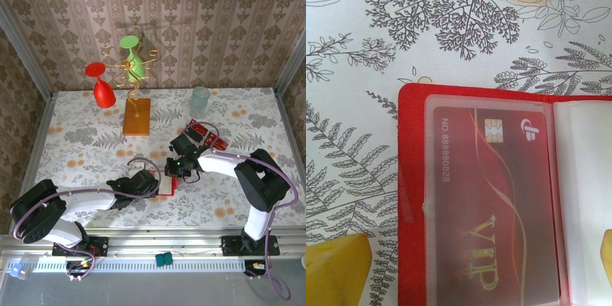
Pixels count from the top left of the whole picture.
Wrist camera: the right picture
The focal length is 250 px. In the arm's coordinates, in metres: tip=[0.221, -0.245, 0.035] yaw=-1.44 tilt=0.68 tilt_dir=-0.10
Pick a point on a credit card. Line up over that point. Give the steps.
Credit card: pixel (491, 211)
Spot straight below the gripper: (481, 240)
Offset right in the image ≈ 0.005 m
Offset up in the image ≈ 0.012 m
Image right, in the arm's axes = (cos(yaw), sin(yaw)) = (cos(-1.44), sin(-1.44)) = (0.130, -0.991)
Image up, in the arm's axes = (-sin(yaw), cos(yaw)) = (0.991, 0.130)
Move = offset right × image right + offset up × image up = 0.005 × (0.130, -0.991) + 0.012 × (0.991, 0.130) = (0.013, -0.003) m
Goal = tip + move = (0.221, -0.245) + (0.013, -0.003) = (0.234, -0.248) m
Distance to move = √(0.013² + (-0.003)²) = 0.013 m
Already lined up (within 0.02 m)? 0.013 < 0.02, so yes
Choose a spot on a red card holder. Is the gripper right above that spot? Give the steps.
Red card holder: pixel (412, 192)
Spot straight below the gripper: (481, 240)
Offset right in the image ≈ -0.029 m
Offset up in the image ≈ 0.020 m
Image right, in the arm's axes = (cos(yaw), sin(yaw)) = (cos(-1.44), sin(-1.44)) = (0.130, -0.991)
Image up, in the arm's axes = (-sin(yaw), cos(yaw)) = (0.991, 0.130)
Move = offset right × image right + offset up × image up = -0.029 × (0.130, -0.991) + 0.020 × (0.991, 0.130) = (0.016, 0.031) m
Goal = tip + move = (0.221, -0.245) + (0.016, 0.031) = (0.237, -0.214) m
Distance to move = √(0.016² + 0.031²) = 0.035 m
Lined up (within 0.02 m)? 0.035 ≥ 0.02, so no
